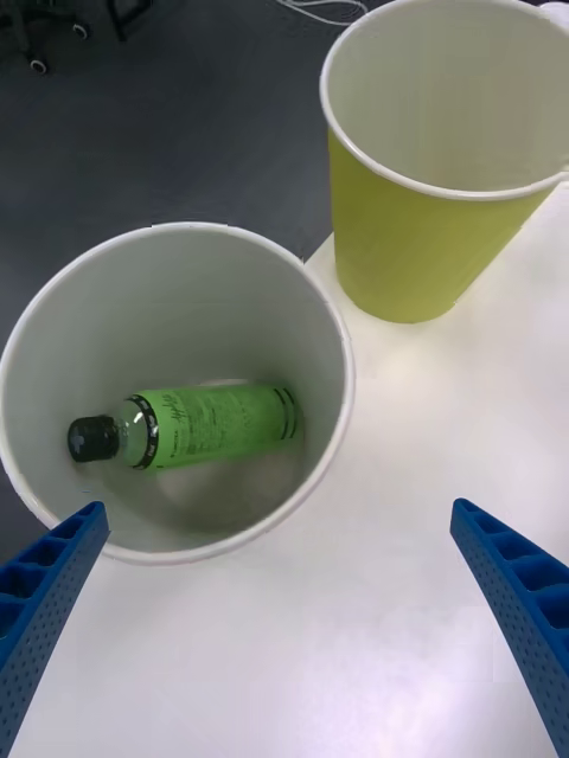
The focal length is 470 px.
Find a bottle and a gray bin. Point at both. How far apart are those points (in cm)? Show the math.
Bottle: at (197, 428), depth ≈ 36.4 cm
Gray bin: at (320, 320), depth ≈ 29.6 cm
Gap in the image plane ≈ 11.8 cm
Depth gap = 36.4 - 29.6 = 6.8 cm
Straight-line distance = √(gap in the image plane² + depth gap²) = √(11.8² + 6.8²) = 13.6 cm
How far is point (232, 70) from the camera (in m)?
1.76
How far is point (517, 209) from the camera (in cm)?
32.3
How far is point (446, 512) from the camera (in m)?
0.45
